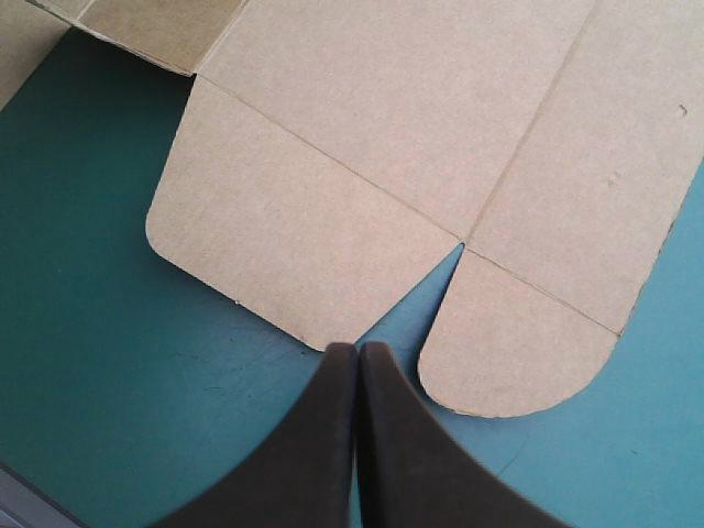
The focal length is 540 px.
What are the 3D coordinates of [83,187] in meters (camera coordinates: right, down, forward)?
(-0.156, -0.030, 0.318)

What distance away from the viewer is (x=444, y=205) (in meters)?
0.323

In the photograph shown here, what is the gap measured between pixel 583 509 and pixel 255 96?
0.963 feet

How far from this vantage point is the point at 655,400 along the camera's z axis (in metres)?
0.304

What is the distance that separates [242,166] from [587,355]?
0.222 metres

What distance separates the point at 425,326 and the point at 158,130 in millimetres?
197

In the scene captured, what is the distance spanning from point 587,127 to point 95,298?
31.0 centimetres

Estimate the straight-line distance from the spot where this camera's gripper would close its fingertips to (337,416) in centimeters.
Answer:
3.6

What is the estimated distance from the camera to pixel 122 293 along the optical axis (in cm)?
30.4

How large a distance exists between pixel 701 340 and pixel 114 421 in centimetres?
32.8

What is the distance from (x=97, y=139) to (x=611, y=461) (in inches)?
13.50

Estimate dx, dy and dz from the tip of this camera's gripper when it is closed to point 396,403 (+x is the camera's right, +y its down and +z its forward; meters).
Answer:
(0.006, -0.004, -0.031)

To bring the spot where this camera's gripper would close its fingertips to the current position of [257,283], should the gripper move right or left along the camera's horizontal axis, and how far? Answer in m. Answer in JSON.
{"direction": "left", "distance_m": 0.052}

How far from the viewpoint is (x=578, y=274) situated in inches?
12.53

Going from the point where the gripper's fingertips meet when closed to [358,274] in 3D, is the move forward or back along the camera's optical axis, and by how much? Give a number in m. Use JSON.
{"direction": "forward", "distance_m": 0.183}

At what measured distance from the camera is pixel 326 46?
1.128ft

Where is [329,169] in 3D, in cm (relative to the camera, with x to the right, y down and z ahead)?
(-1.3, -4.1, 32.1)

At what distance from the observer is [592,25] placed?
36.0cm

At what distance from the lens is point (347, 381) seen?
9.9 centimetres

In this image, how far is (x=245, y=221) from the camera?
1.002 ft

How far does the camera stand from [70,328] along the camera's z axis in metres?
0.299

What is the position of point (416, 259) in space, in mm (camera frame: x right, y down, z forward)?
(38, 12, 312)
